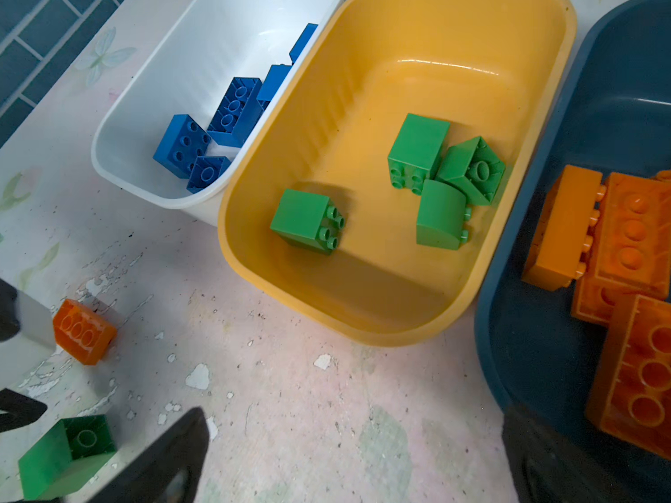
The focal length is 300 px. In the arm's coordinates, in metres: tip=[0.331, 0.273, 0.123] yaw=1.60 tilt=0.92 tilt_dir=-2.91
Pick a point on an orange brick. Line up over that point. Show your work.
Orange brick: at (651, 376)
Where the gripper would land: (393, 406)
Offset right in the picture ≈ 0.127 m
Offset up in the picture ≈ 0.012 m
Picture right, in the arm's axes = (cos(yaw), sin(yaw)) = (cos(1.60), sin(1.60)) = (-0.029, 1.000)
Picture up, in the arm's axes = (-sin(yaw), cos(yaw)) = (-1.000, -0.029)
Move = offset right × picture right + offset up × picture up = 0.127 × (-0.029, 1.000) + 0.012 × (-1.000, -0.029) = (-0.016, 0.127) m
Goal = tip + move = (0.331, 0.273) + (-0.016, 0.127) = (0.315, 0.400) m
Distance to move = √((-0.016)² + 0.127²) = 0.128 m
Lined up already (within 0.02 m)? 0.128 ≥ 0.02, so no
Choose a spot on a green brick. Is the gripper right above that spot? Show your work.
Green brick: at (307, 222)
Where the gripper would land: (393, 406)
Offset right in the picture ≈ -0.048 m
Offset up in the picture ≈ 0.109 m
Picture right, in the arm's axes = (cos(yaw), sin(yaw)) = (cos(1.60), sin(1.60)) = (-0.029, 1.000)
Picture up, in the arm's axes = (-sin(yaw), cos(yaw)) = (-1.000, -0.029)
Move = offset right × picture right + offset up × picture up = -0.048 × (-0.029, 1.000) + 0.109 × (-1.000, -0.029) = (-0.108, -0.051) m
Goal = tip + move = (0.331, 0.273) + (-0.108, -0.051) = (0.223, 0.222) m
Distance to move = √((-0.108)² + (-0.051)²) = 0.119 m
Lined up (within 0.02 m)? 0.119 ≥ 0.02, so no
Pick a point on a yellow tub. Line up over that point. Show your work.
Yellow tub: at (443, 46)
Where the gripper would land: (393, 406)
Offset right in the picture ≈ 0.063 m
Offset up in the picture ≈ 0.255 m
Picture right, in the arm's axes = (cos(yaw), sin(yaw)) = (cos(1.60), sin(1.60)) = (-0.029, 1.000)
Picture up, in the arm's axes = (-sin(yaw), cos(yaw)) = (-1.000, -0.029)
Move = offset right × picture right + offset up × picture up = 0.063 × (-0.029, 1.000) + 0.255 × (-1.000, -0.029) = (-0.257, 0.056) m
Goal = tip + move = (0.331, 0.273) + (-0.257, 0.056) = (0.074, 0.329) m
Distance to move = √((-0.257)² + 0.056²) = 0.263 m
Lined up already (within 0.02 m)? 0.263 ≥ 0.02, so no
